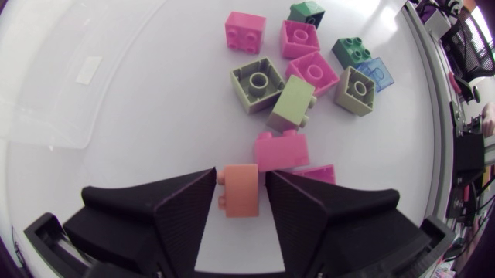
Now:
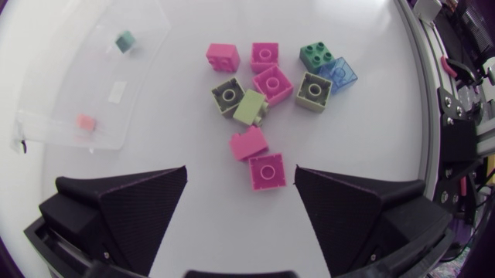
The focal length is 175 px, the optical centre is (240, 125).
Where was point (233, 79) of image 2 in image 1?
[265, 60]
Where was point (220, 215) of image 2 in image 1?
[239, 248]
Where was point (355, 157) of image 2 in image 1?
[388, 166]
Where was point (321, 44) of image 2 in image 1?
[359, 39]
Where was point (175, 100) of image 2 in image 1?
[170, 82]
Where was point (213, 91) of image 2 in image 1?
[236, 72]
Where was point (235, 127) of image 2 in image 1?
[260, 125]
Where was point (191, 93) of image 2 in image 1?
[194, 74]
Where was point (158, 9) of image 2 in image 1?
out of view
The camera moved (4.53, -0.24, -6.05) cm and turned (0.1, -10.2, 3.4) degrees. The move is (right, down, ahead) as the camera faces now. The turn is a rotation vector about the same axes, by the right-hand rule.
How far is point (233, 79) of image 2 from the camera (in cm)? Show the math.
In image 1: (265, 60)
Lens distortion: small
Corrected for the turn = (265, 60) rotated by (-0.1, 10.2, -3.4) degrees = (294, 55)
Disparity in x = 294 - 233 = 61 px
Pixels from centre = 294 - 240 = 54 px
Depth = (focal length · move right - pixels from centre · move ahead) / disparity = (175 · 4.53 - 54 · (-6.05)) / 61 = (792.75 - (-326.7)) / 61 = 1119.45 / 61 = 18.4 cm
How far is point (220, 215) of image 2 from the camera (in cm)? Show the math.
In image 1: (239, 248)
Lens distortion: too large to triangulate
Depth ≈ 17.0 cm
